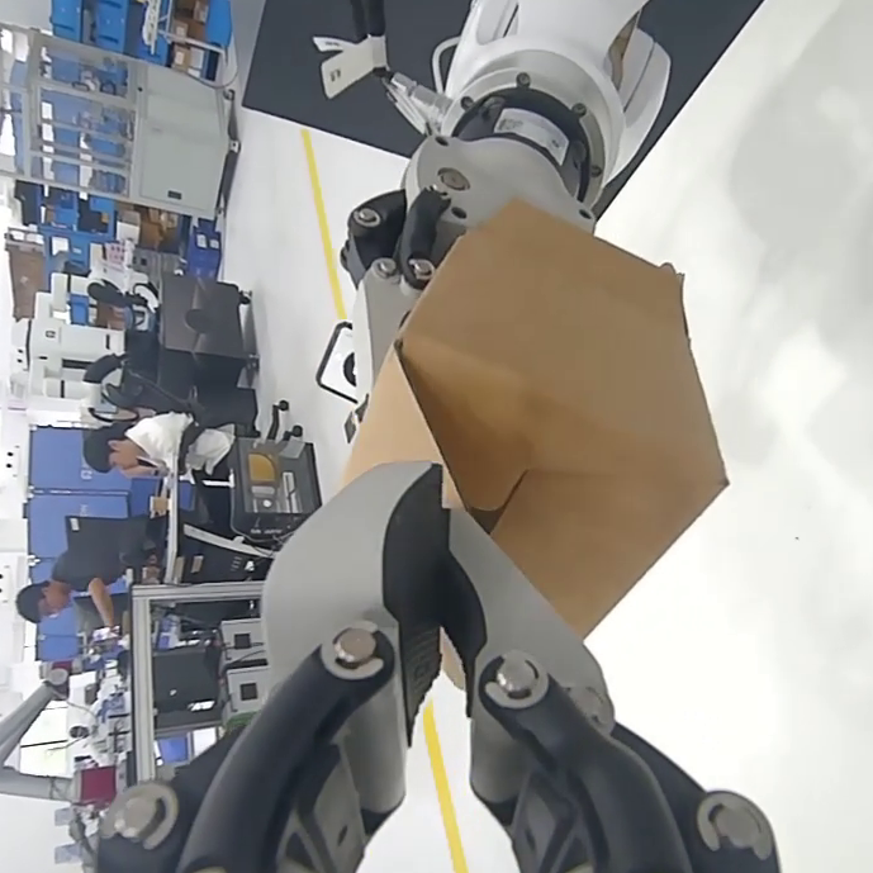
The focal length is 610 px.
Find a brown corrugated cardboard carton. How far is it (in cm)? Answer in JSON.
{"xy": [540, 370], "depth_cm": 14.3}
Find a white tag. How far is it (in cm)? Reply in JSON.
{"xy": [349, 63], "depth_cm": 21.6}
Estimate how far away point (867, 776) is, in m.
0.358
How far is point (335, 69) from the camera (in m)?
0.216
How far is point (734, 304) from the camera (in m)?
0.437
